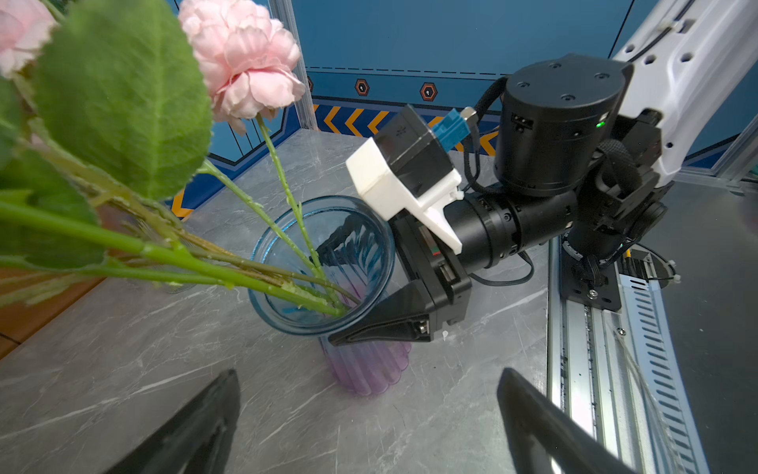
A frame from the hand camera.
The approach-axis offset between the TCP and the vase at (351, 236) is 12 cm.
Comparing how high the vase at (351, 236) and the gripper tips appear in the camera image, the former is higher.
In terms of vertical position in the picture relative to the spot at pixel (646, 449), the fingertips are further up.
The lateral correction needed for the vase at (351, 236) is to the left.
